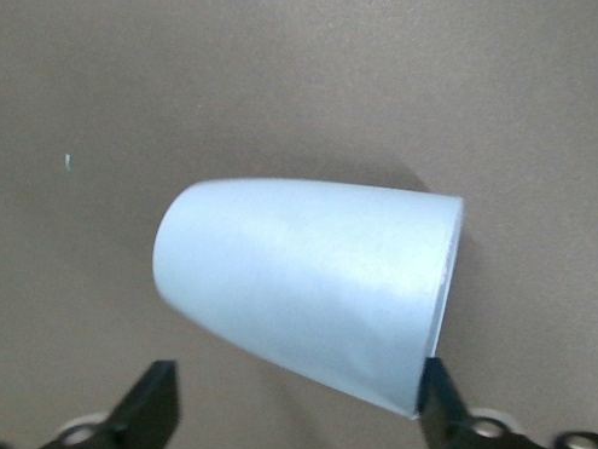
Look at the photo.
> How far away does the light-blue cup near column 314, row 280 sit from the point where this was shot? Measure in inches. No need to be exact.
5 inches.
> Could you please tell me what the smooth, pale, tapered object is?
A cup.
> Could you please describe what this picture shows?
A smooth, pale blue cup lies on its side on a plain grey-brown surface, with the dark tips of a gripper visible at the bottom edge.
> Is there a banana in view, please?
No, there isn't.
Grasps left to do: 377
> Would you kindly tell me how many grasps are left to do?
There are 377 grasps left to do.
